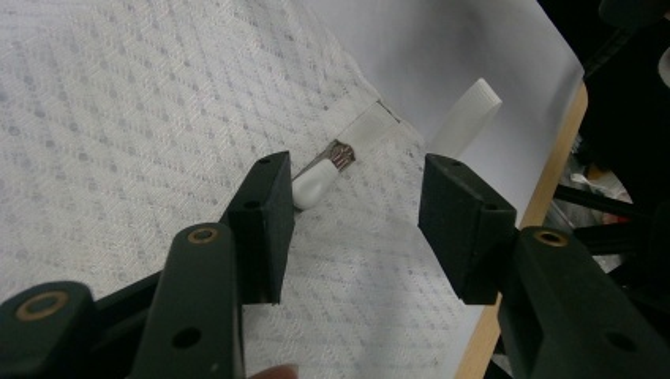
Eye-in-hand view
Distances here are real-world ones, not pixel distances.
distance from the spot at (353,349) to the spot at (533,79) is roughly 19.5 centimeters
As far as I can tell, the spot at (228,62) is 12.3 centimeters from the camera.
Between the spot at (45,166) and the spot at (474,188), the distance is 11.1 centimeters.
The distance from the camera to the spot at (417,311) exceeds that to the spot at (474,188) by 4.3 centimeters.
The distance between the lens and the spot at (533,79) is 21.1 centimeters.
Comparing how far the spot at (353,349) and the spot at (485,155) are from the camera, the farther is the spot at (485,155).
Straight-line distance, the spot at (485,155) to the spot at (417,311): 9.0 centimeters.
